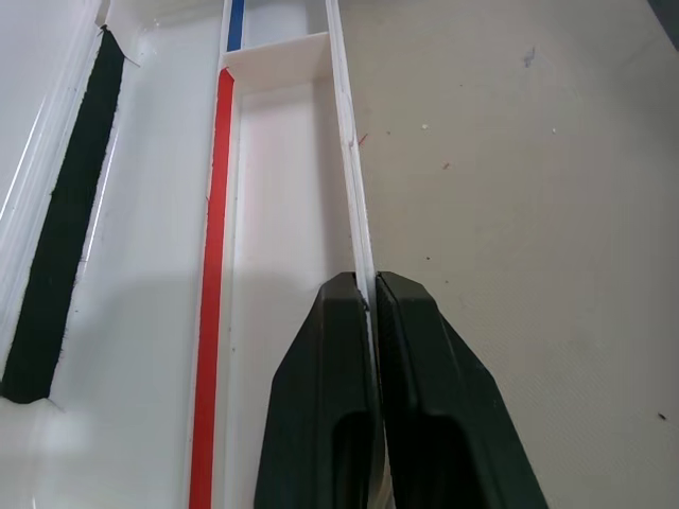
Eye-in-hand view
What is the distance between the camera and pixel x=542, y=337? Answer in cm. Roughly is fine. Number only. 10
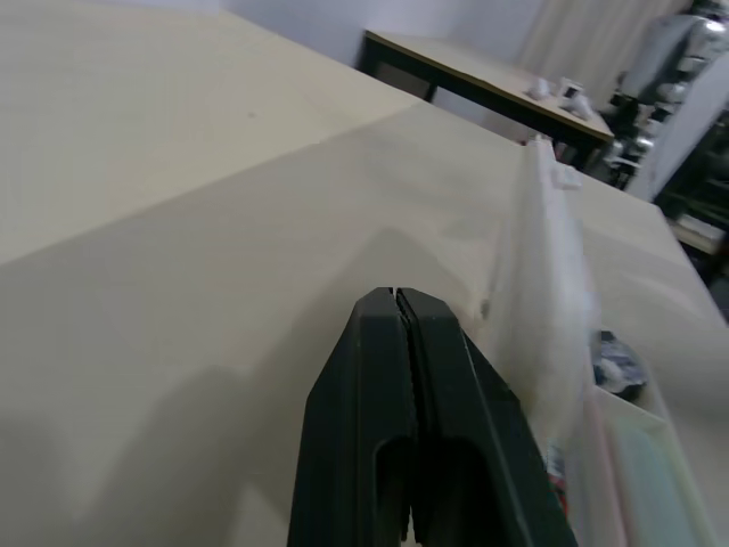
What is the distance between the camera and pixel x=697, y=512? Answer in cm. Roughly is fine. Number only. 15
